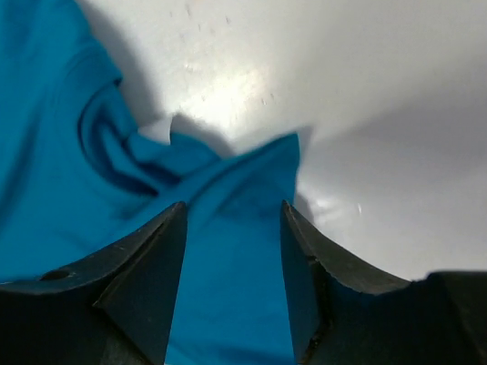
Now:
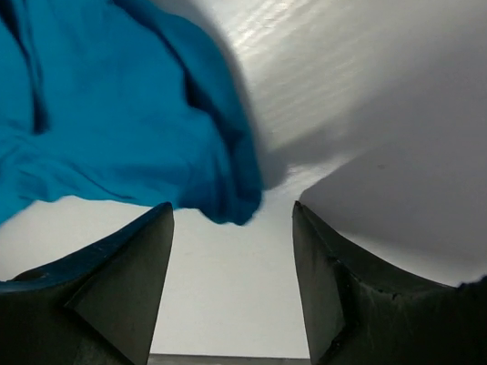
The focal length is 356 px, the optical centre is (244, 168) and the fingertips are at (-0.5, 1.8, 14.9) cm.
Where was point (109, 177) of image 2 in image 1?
[210, 353]
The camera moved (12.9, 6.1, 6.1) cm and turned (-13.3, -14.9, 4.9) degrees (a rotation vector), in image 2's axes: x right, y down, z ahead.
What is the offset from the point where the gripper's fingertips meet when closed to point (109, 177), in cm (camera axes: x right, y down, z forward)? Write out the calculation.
In image 1: (210, 353)
Lens distortion: small
With the camera's turn undone = (210, 353) rotated by (13.3, 14.9, -4.9) degrees = (314, 258)
Parallax in x = 314 - 109 = 205 px
Pixels from centre = 314 - 244 = 70 px
Depth = (focal length · move right - pixels from centre · move ahead) / parallax = (356 · 12.9 - 70 · 6.1) / 205 = (4592.4 - 427) / 205 = 4165.4 / 205 = 20.3 cm
Right of the camera = (x - centre x) · depth / focal length = (109 - 244) · 20.3 / 356 = -7.7 cm
Down from the camera = (y - centre y) · depth / focal length = (177 - 168) · 20.3 / 356 = 0.5 cm
From the fingertips = (right, down, depth) - fingertips = (-7.7, 0.5, 20.3) - (-0.5, 1.8, 14.9) = (-7.2, -1.3, 5.4) cm
Between the fingers? no
